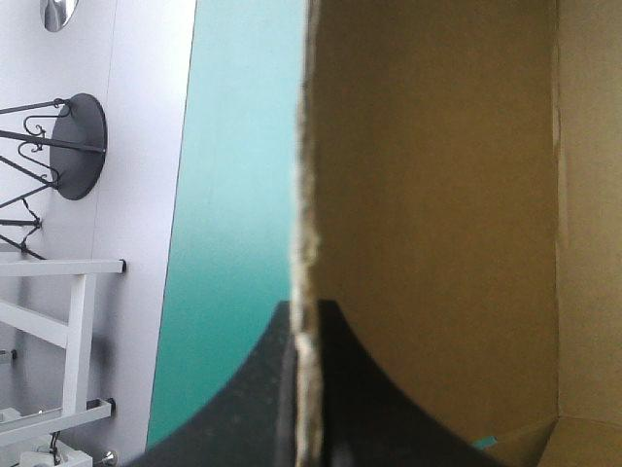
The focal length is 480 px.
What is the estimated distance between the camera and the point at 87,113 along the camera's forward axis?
1.984 m

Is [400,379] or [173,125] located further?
[173,125]

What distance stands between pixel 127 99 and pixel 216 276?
1653 mm

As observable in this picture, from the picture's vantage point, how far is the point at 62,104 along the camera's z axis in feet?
6.967

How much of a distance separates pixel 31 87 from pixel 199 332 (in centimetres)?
245.1

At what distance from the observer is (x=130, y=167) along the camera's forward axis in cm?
184.5

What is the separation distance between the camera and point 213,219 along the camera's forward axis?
0.442 metres

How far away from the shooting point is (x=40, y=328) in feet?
6.224

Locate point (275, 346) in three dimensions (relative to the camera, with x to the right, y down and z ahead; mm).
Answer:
(-6, 26, 92)

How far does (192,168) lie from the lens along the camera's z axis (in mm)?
465

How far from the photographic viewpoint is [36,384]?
2.093 m

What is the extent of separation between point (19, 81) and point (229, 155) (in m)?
2.564

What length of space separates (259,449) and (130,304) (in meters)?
1.867

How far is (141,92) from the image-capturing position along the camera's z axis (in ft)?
6.025

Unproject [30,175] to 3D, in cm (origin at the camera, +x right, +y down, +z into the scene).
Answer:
(-127.3, -15.7, 223.8)

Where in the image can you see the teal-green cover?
(238, 195)

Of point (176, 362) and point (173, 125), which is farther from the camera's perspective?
point (173, 125)
